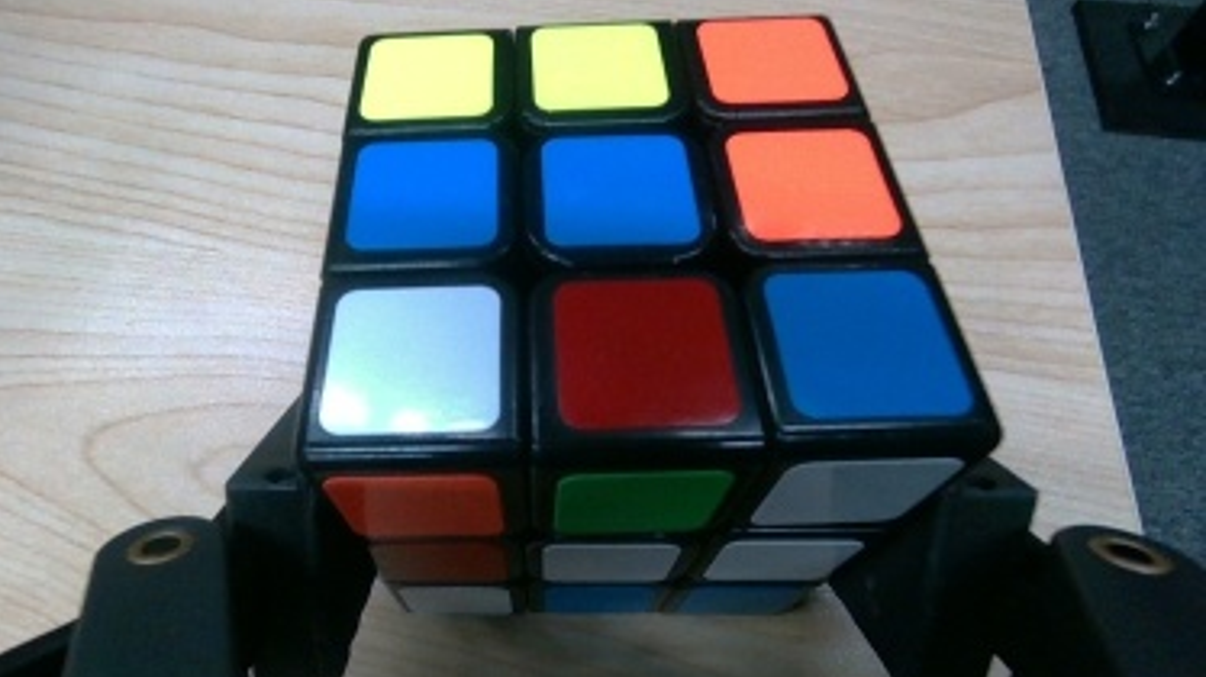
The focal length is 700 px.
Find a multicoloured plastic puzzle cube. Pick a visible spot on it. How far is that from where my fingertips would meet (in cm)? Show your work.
Where the fingertips would meet: at (576, 420), depth ≈ 11.2 cm
Multicoloured plastic puzzle cube: at (636, 301), depth ≈ 6.0 cm
Ahead = object depth - fingertip depth = 6.0 - 11.2 = -5.2 cm
Right of the fingertips ≈ 0.1 cm
Down from the fingertips ≈ -1.3 cm
Distance = √(ahead² + right² + down²) = √((-5.2)² + 0.1² + (-1.3)²) = 5.4 cm
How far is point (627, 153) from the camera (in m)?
0.069
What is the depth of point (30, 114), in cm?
16.7
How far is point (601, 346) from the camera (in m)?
0.058
